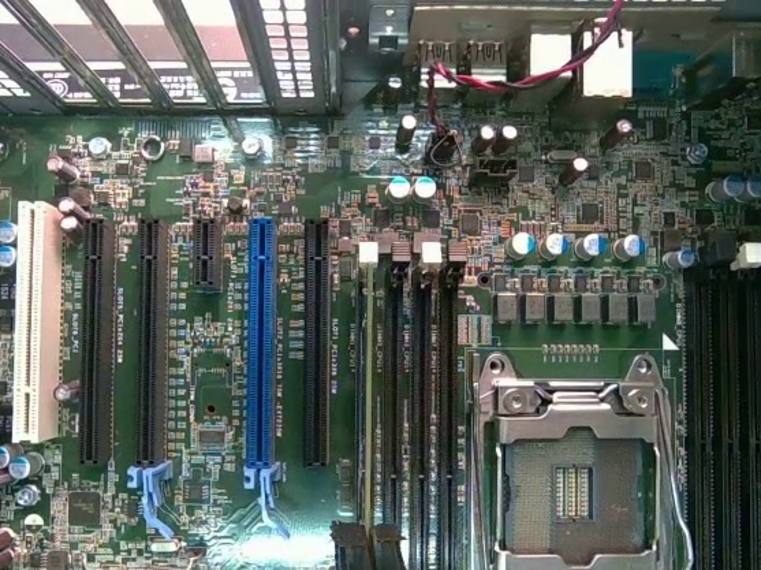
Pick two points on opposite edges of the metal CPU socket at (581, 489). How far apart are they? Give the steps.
True size: about 7.5 cm
Opposite edges: (476, 487), (678, 491)
Size in pixels = sqrt((678 - 476)^2 + (491 - 487)^2) = 202 px
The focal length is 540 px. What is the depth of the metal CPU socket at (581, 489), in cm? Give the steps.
Distance = focal length * true size / size in pixels = 540 * 7.5 / 202 = 20.0 cm
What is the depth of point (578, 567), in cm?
19.6
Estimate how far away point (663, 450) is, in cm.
19.9
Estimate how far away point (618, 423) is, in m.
0.195
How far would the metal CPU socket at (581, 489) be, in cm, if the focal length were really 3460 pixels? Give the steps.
Distance = focal length * true size / size in pixels = 3460 * 7.5 / 202 = 128.5 cm
